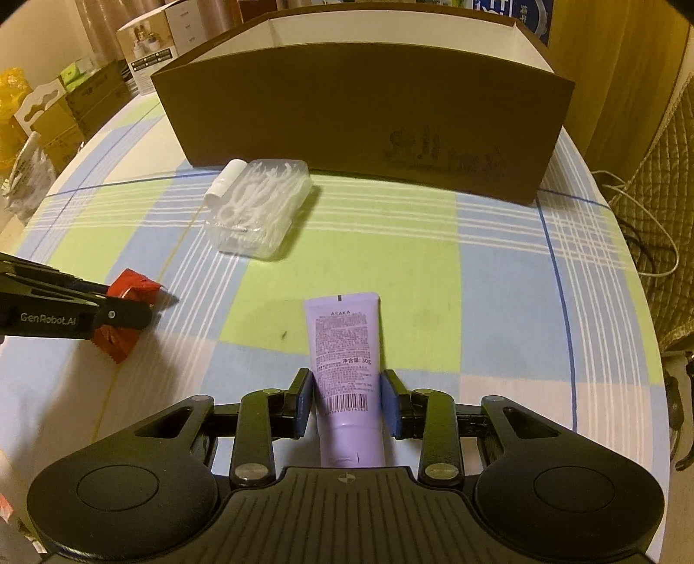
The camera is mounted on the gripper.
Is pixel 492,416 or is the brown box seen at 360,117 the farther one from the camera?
brown box seen at 360,117
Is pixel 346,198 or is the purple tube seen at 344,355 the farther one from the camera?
pixel 346,198
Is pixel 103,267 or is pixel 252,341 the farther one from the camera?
pixel 103,267
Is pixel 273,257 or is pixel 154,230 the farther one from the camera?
pixel 154,230
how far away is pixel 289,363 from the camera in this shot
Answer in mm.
184
